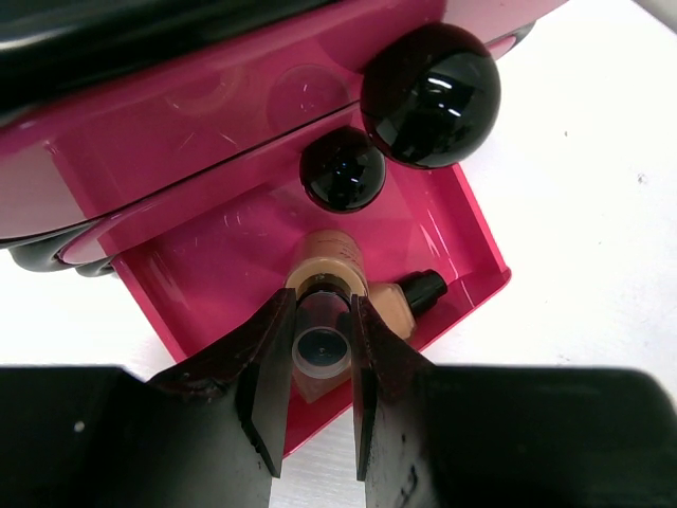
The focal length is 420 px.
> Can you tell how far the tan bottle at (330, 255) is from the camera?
6.3 inches from the camera.
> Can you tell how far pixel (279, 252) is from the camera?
8.8 inches from the camera.
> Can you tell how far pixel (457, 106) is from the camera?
3.3 inches from the camera.
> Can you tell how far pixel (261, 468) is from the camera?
3.6 inches from the camera.
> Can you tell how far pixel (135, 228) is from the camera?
4.8 inches from the camera.
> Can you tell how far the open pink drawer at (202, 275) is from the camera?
8.3 inches from the camera.
